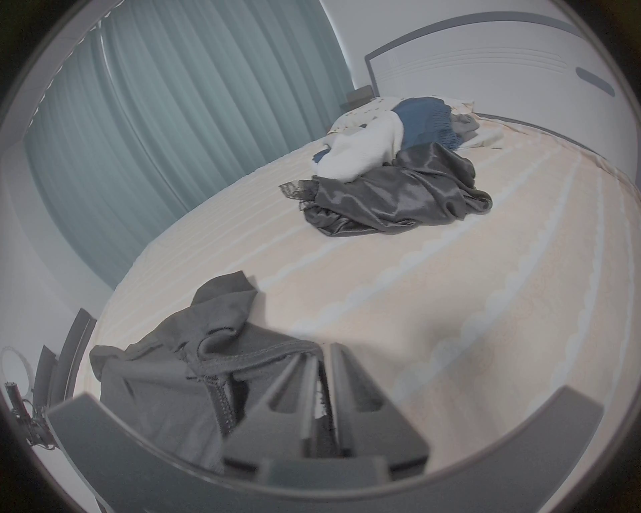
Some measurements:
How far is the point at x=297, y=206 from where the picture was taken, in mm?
318 mm
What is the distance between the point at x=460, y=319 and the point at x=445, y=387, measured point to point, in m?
0.049 m
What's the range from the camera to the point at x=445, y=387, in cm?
7.6 cm
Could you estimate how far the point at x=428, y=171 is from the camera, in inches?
6.3 in
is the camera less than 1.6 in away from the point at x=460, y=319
no
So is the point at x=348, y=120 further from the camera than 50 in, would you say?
no
